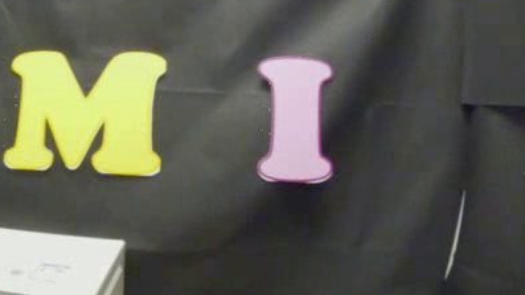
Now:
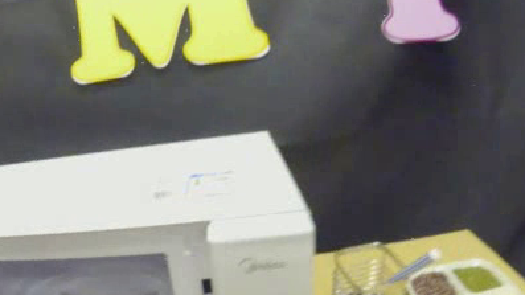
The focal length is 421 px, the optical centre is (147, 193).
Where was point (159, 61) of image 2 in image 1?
[71, 164]
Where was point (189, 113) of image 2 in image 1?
[85, 210]
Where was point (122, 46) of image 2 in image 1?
[46, 145]
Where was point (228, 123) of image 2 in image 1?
[113, 225]
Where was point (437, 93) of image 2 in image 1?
[302, 225]
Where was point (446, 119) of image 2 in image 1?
[304, 245]
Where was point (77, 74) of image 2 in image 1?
[8, 159]
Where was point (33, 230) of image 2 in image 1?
out of view
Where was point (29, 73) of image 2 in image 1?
out of view
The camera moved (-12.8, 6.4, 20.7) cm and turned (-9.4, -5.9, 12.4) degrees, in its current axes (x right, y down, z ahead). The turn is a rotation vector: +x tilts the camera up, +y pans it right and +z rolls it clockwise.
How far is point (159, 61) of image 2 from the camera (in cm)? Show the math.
Same point in image 1: (71, 164)
Lens distortion: too large to triangulate
Depth by eye ~ 72.8 cm
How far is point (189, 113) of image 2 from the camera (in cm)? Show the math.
Same point in image 1: (85, 210)
Lens distortion: too large to triangulate
Depth by eye ~ 74.7 cm
